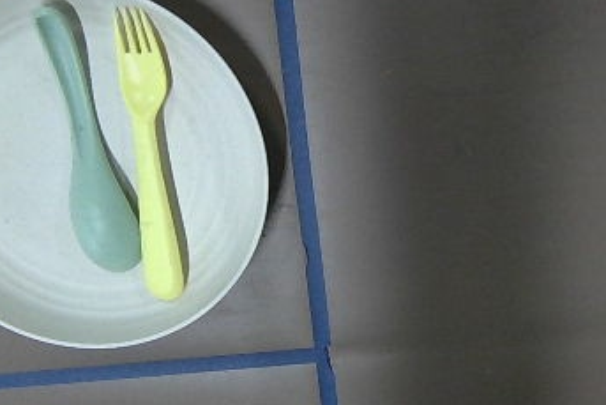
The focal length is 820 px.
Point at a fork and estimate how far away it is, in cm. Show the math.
Pixel: (142, 69)
Edges: (134, 7), (171, 300)
Size in the image = √((171 - 134)² + (300 - 7)²) = 295 px
Real size ≈ 16.2 cm
Distance from the camera = focal length · real size / size in the image = 820 · 16.2 / 295 = 45.0 cm
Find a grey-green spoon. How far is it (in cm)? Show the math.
Pixel: (106, 229)
Edges: (37, 12), (120, 271)
Size in the image = √((120 - 37)² + (271 - 12)²) = 272 px
Real size ≈ 14.9 cm
Distance from the camera = focal length · real size / size in the image = 820 · 14.9 / 272 = 44.9 cm
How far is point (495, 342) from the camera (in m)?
0.487
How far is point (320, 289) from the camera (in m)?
0.478
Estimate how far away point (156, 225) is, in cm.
44.8
